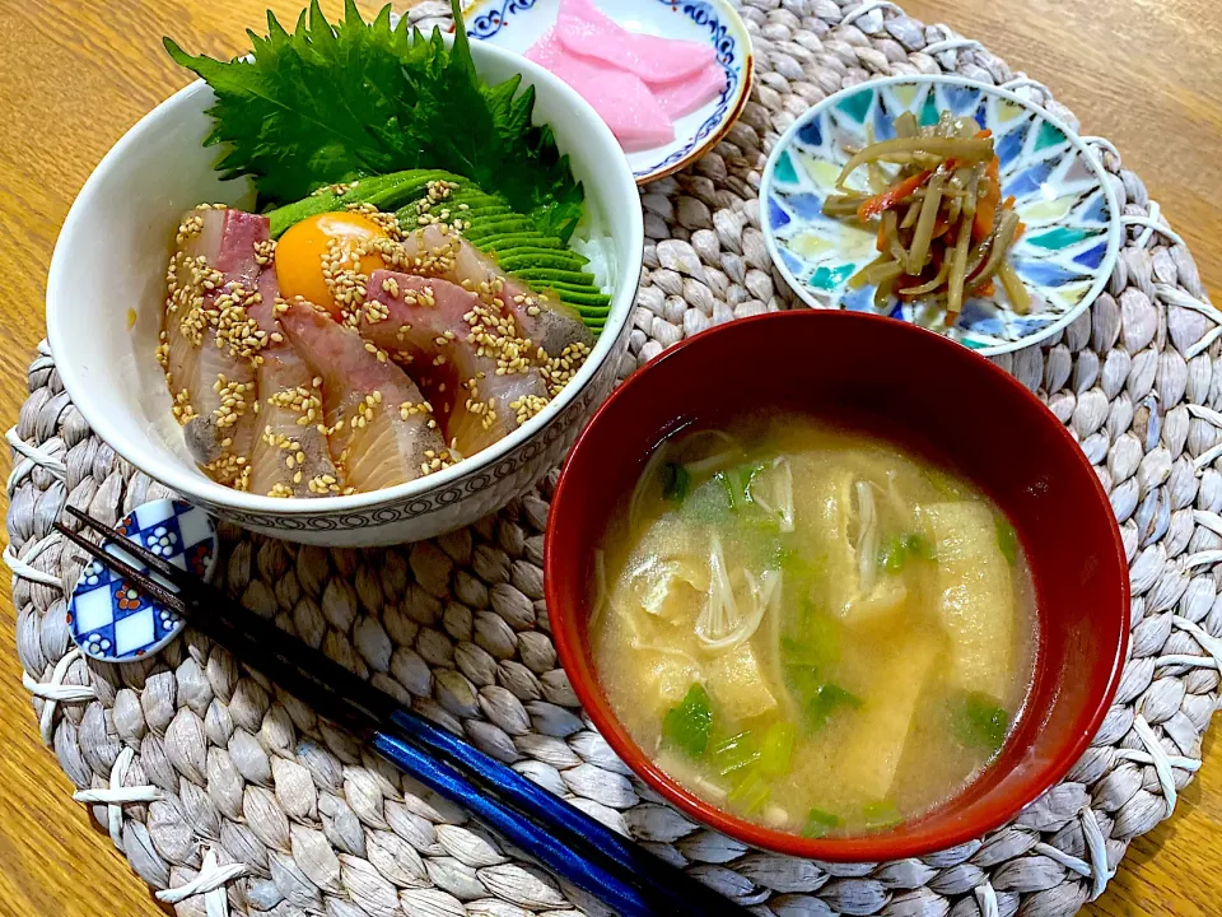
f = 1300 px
Query: what is distance of the white ceramic bowl at [134, 293] to the camera
(in centimetres) Number only.
Result: 30.9
Query: The avocado slice at [362, 195] further away than the point at [853, 206]?
Result: no
Query: what is distance of the red lacquer soup bowl at [932, 427] to the camera
(in centimetres) Number only.
Result: 29.6
Query: Checking: how far is the raw fish slice at [214, 338] from my camera right now (centimetres)? Number only.
Result: 29.4
Query: How far off is the geometric patterned dish at [1027, 176] from whoever took this picture (centimetres)? Number only.
Result: 38.5
Query: Which is closest to the camera between the point at [842, 518] and the point at [909, 31]?
Result: point at [842, 518]
Query: How far is the point at [197, 704] from where the picture was taken (centimetres)? Number only.
Result: 30.0
